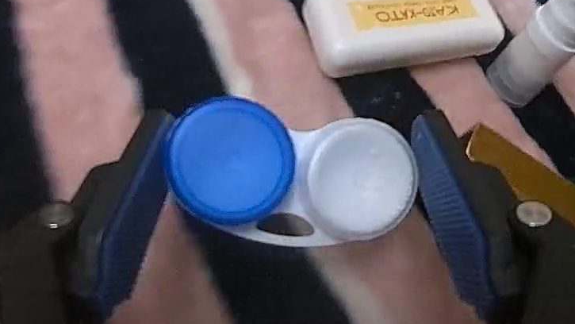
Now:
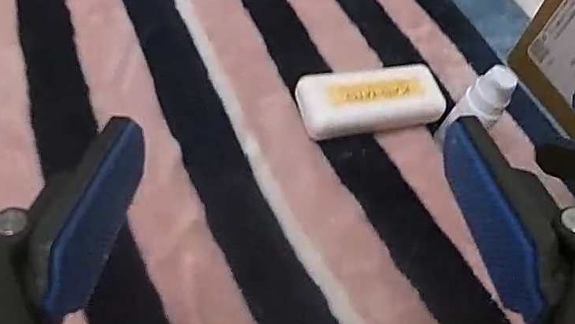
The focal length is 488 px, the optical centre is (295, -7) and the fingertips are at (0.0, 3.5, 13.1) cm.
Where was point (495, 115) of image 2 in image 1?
[573, 47]
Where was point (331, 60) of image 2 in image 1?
out of view
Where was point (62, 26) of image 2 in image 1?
out of view
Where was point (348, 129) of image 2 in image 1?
[377, 61]
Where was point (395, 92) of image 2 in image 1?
[439, 12]
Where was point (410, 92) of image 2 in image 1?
[459, 13]
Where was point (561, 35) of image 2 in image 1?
out of view
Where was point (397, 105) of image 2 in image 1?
[442, 30]
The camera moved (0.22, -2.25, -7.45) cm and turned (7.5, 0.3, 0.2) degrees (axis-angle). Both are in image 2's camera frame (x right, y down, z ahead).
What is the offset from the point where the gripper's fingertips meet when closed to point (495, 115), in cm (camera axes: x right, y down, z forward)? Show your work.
In image 1: (573, 47)
Lens distortion: too large to triangulate
Depth by eye ~ 23.8 cm
Right of the camera ~ 10.6 cm
Down from the camera ~ 6.5 cm
From the fingertips = (right, down, depth) - fingertips = (10.6, 6.5, 23.8) - (0.0, 3.5, 13.1) = (10.6, 3.0, 10.7) cm
Between the fingers? no
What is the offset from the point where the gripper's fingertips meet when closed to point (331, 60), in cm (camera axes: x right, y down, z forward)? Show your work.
In image 1: out of view, so can't triangulate
Depth by eye ~ 29.4 cm
Right of the camera = (x - centre x) * depth / focal length = (331 - 295) * 29.4 / 488 = 2.2 cm
Down from the camera = (y - centre y) * depth / focal length = (60 - (-7)) * 29.4 / 488 = 4.0 cm
From the fingertips = (right, down, depth) - fingertips = (2.2, 4.0, 29.4) - (0.0, 3.5, 13.1) = (2.2, 0.5, 16.3) cm
Between the fingers? no
